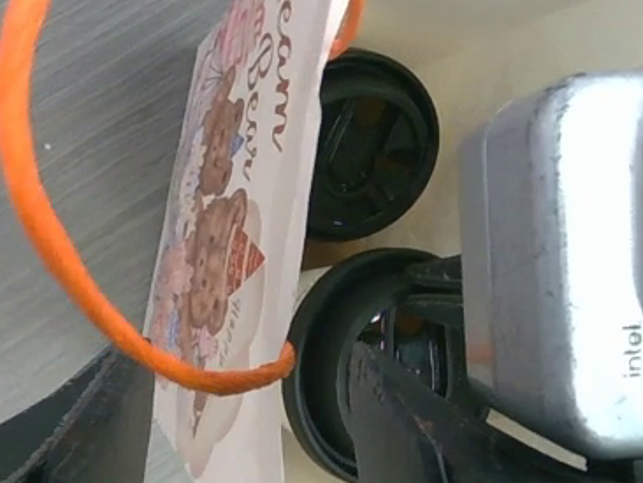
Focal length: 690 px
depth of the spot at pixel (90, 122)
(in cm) about 39.6 cm
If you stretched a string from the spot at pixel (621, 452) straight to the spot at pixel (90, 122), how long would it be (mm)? about 375 mm
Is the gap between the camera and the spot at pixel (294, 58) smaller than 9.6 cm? nope
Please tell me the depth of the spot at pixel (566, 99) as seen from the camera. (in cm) about 7.4 cm
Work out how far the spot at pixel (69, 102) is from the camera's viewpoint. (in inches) about 15.4 in
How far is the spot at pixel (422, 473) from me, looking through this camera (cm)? about 8.2 cm
